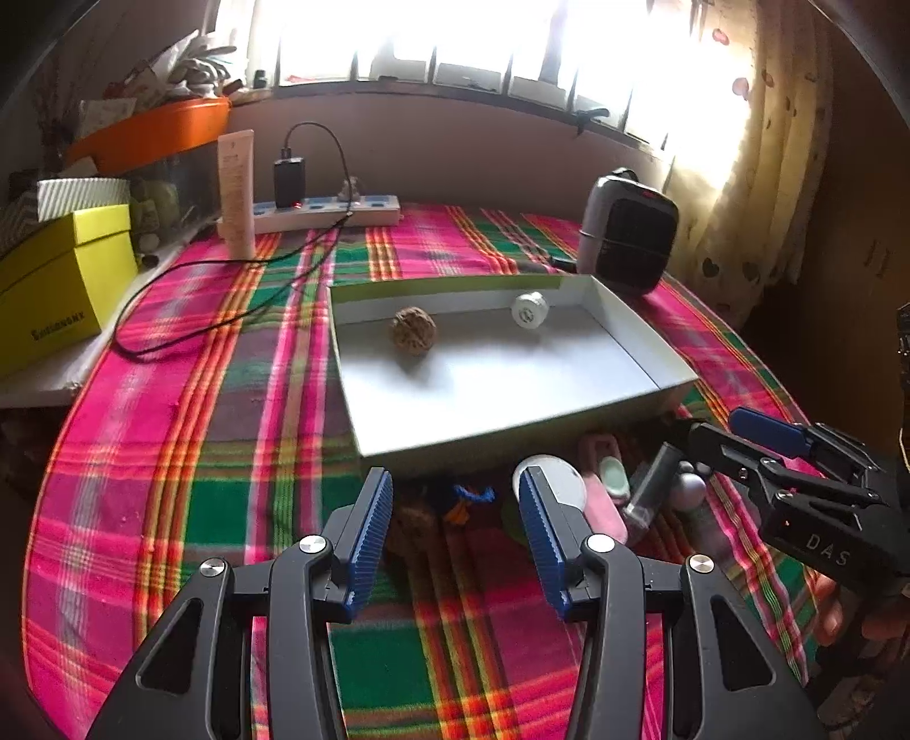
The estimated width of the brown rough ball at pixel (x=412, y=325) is 3.2 cm.
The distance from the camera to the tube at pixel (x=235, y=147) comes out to 23.6 cm.
